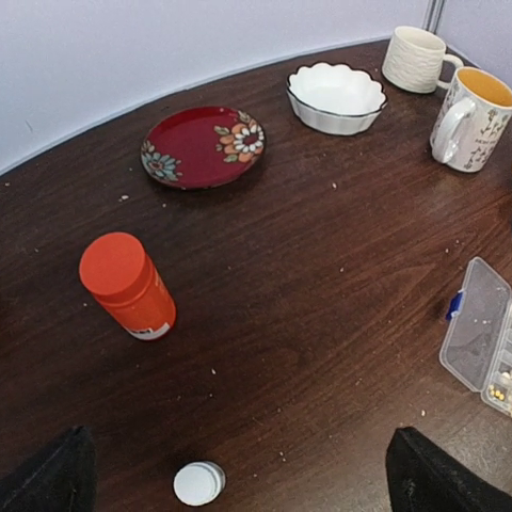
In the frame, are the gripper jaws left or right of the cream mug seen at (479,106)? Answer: left
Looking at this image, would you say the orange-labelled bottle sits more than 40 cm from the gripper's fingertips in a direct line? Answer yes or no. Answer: no
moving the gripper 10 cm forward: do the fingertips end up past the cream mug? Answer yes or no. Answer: no
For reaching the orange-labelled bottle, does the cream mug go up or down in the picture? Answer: down
